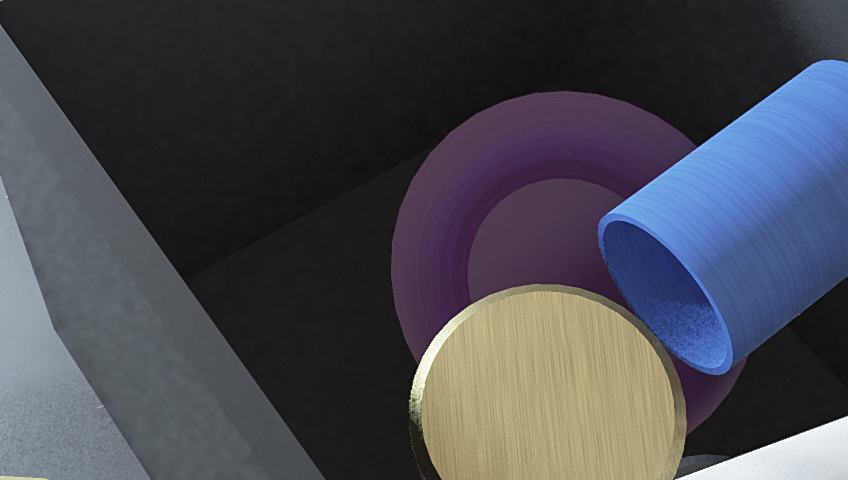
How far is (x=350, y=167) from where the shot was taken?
662mm

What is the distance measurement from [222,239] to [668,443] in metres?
0.294

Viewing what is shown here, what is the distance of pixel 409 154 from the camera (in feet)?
2.258

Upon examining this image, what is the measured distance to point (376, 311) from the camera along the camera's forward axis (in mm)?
641

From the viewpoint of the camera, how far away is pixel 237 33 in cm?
53.4

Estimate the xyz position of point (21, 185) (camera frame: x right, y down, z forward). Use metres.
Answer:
(-0.146, -0.020, 0.492)

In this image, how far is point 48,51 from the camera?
478 mm

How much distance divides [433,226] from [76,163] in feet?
0.556

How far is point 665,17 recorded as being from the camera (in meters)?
0.613

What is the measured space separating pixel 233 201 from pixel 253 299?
0.166ft

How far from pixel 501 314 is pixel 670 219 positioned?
0.237 feet

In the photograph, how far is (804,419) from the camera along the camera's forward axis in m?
0.622

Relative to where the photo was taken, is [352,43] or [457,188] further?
[352,43]

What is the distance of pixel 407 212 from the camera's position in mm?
535

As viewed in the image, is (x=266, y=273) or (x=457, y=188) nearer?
(x=457, y=188)

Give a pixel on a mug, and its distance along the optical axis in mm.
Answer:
(740, 226), 451 mm

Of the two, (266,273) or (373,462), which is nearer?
(373,462)

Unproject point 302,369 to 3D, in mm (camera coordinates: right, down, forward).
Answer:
(-56, 59, 622)
